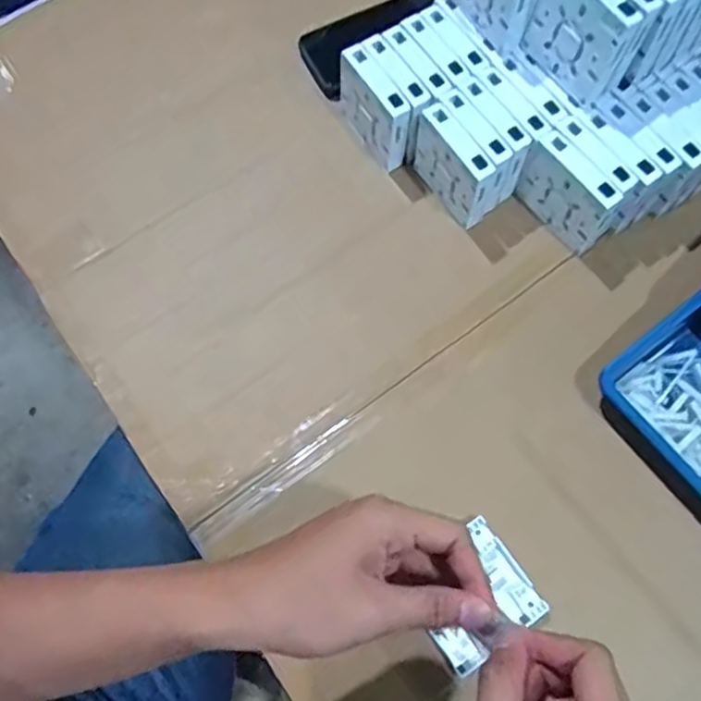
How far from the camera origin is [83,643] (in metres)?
0.343

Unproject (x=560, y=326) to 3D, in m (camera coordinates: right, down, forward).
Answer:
(0.190, -0.021, 0.621)

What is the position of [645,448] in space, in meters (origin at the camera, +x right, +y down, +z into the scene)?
(0.253, 0.085, 0.590)

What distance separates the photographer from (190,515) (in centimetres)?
56.5

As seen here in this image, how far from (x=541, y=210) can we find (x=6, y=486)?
116.9cm

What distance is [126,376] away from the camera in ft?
2.043

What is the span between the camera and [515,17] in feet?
1.890

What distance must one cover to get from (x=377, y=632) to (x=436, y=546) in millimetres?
53

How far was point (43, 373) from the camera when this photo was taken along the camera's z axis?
136.7 cm

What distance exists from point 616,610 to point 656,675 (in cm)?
5.3

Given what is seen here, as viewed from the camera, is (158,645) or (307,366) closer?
(158,645)

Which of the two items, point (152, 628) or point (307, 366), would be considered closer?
point (152, 628)

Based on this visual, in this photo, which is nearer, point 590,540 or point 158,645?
point 158,645

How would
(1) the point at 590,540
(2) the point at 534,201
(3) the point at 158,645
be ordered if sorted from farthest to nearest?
(2) the point at 534,201, (1) the point at 590,540, (3) the point at 158,645

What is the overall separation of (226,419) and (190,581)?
0.256 meters

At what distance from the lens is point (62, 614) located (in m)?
0.347

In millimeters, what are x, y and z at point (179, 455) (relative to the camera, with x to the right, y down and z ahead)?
(-146, 90, 587)

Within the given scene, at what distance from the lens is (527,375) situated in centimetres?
61.4

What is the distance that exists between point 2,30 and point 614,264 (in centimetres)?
68.1

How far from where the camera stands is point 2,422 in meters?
1.367

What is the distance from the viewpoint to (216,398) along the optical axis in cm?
61.5

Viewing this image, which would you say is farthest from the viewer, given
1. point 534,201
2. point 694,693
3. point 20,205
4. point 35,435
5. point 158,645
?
point 35,435
